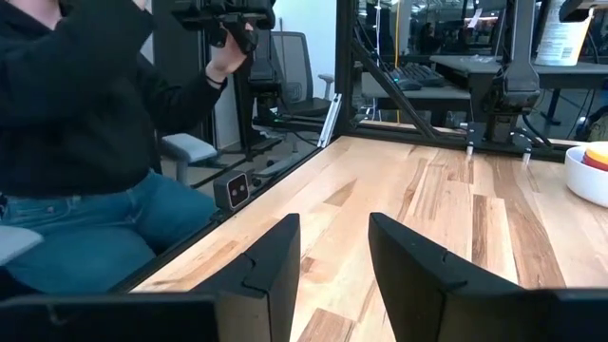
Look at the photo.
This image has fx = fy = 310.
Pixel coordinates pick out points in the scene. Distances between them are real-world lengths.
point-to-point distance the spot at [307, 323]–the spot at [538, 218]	368 mm.
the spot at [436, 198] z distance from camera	498 mm.
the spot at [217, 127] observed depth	2669 mm.
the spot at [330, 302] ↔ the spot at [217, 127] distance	2554 mm.
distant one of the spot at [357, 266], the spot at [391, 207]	The spot at [391, 207].
